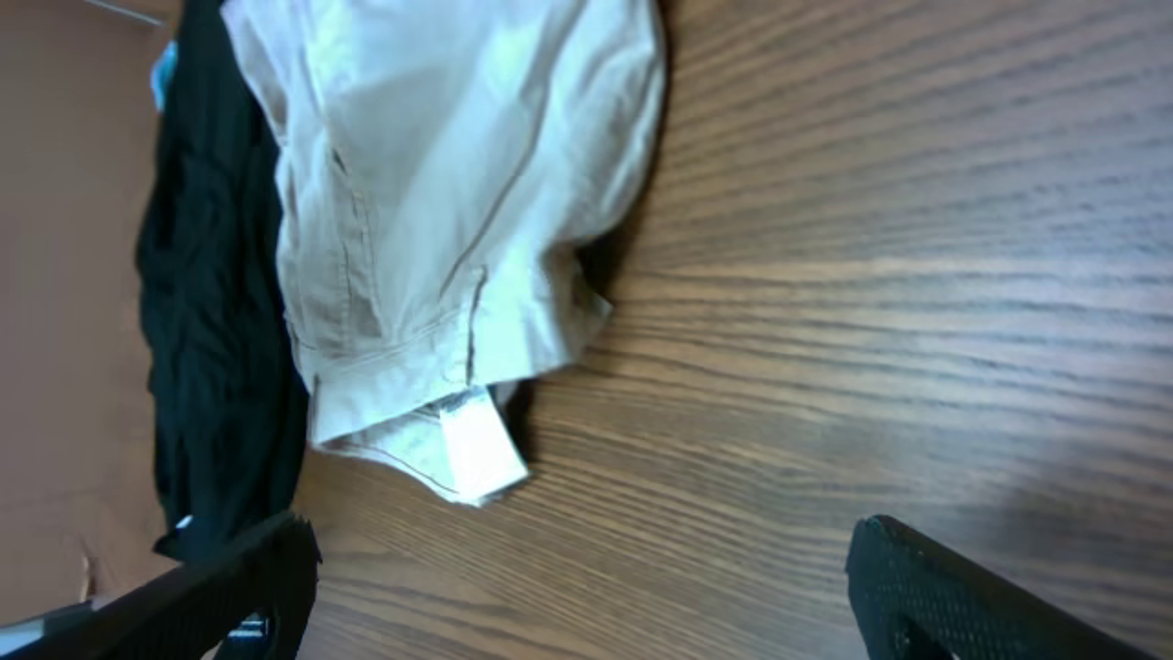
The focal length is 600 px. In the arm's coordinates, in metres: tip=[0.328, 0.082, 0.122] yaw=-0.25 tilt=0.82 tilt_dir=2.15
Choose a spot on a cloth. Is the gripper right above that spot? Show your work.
Cloth: pixel (462, 110)
Going straight down, the gripper lands at: (831, 461)
Offset right in the picture ≈ -0.147 m
Offset up in the picture ≈ 0.149 m
Picture right, in the arm's axes = (cos(yaw), sin(yaw)) = (cos(-0.25), sin(-0.25)) = (0.969, -0.247)
Picture up, in the arm's axes = (-sin(yaw), cos(yaw)) = (0.247, 0.969)
Move = offset right · picture right + offset up · picture up = -0.147 · (0.969, -0.247) + 0.149 · (0.247, 0.969) = (-0.106, 0.181) m
Goal = tip + move = (0.328, 0.082) + (-0.106, 0.181) = (0.222, 0.263) m
Distance to move = √((-0.106)² + 0.181²) = 0.210 m
Lined up (within 0.02 m)? 0.210 ≥ 0.02, so no
